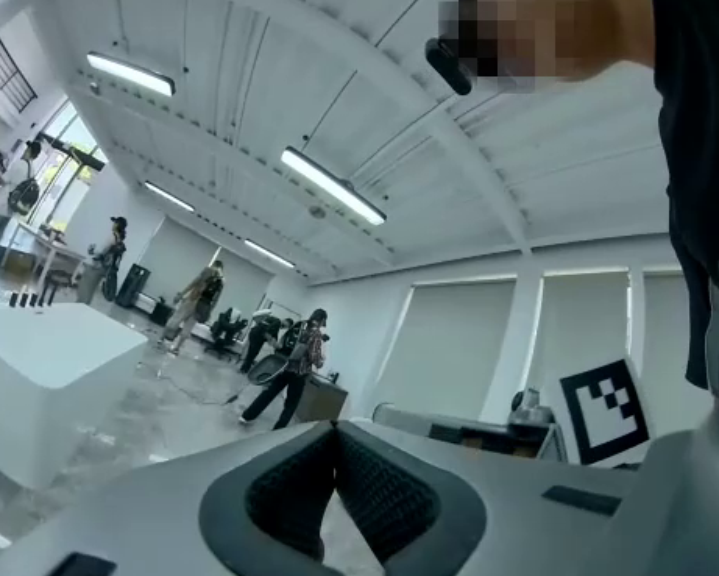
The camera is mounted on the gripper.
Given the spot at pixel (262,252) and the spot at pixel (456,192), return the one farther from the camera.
The spot at pixel (262,252).
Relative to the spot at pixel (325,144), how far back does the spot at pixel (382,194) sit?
Approx. 1.4 ft.
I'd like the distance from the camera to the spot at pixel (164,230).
Approx. 12.8 ft.
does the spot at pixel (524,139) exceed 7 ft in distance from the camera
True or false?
False.
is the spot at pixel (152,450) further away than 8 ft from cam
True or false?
False.
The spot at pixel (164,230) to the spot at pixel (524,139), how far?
Approx. 18.7 ft.
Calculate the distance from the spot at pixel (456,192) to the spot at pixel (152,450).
Approx. 10.8 ft.
